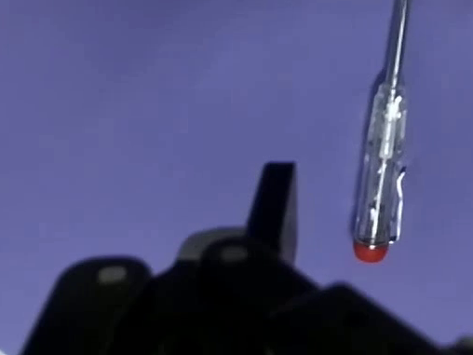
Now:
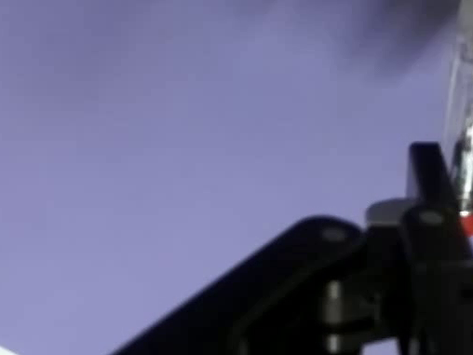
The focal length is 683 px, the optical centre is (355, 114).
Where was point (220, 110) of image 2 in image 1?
[328, 243]
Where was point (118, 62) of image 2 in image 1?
hidden
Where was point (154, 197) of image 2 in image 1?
hidden
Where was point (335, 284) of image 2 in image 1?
on the gripper
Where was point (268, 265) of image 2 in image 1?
on the gripper
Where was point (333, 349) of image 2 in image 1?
on the gripper
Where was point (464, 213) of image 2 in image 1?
on the gripper
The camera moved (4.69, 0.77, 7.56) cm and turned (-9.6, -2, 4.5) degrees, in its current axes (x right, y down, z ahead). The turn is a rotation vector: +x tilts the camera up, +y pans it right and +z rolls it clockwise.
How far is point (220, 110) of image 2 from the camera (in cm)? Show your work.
In image 1: (328, 243)
Lens distortion: small
With the camera's turn undone = (328, 243) rotated by (9.6, 2, -4.5) degrees = (358, 128)
Parallax in x = 358 - 220 = 138 px
Pixels from centre = 358 - 355 = 3 px
Depth = (focal length · move right - pixels from centre · move ahead) / parallax = (683 · 4.69 - 3 · 7.56) / 138 = (3203.27 - 22.68) / 138 = 3180.59 / 138 = 23.0 cm
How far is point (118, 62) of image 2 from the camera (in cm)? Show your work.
In image 1: hidden, so can't triangulate
Depth by eye ≈ 21.9 cm
